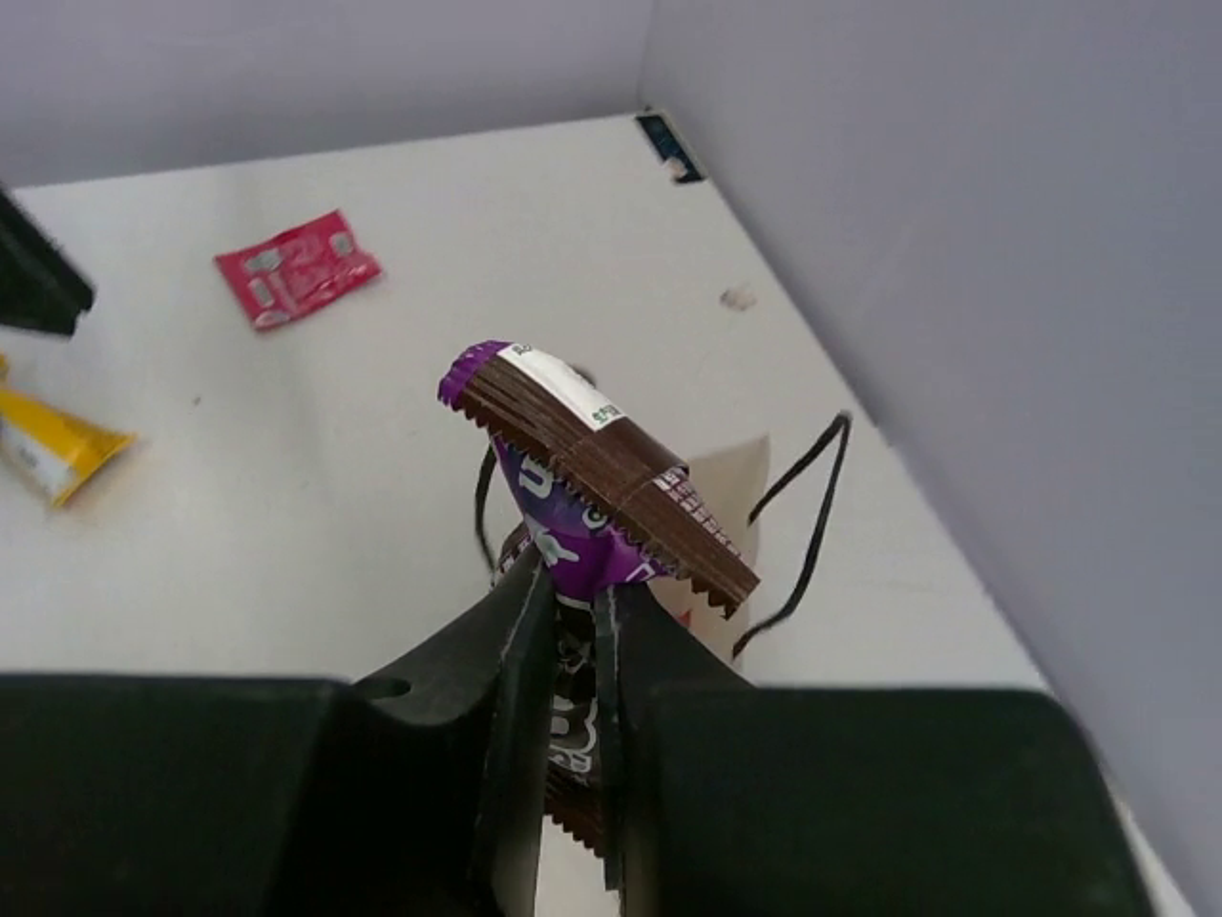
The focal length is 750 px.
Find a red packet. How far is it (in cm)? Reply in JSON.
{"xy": [298, 270], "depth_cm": 59.8}
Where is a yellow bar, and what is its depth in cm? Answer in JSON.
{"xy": [50, 449], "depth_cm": 46.2}
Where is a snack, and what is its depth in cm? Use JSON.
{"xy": [575, 459], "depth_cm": 12.0}
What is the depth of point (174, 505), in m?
0.486
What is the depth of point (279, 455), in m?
0.517
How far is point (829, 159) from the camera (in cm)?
59.2
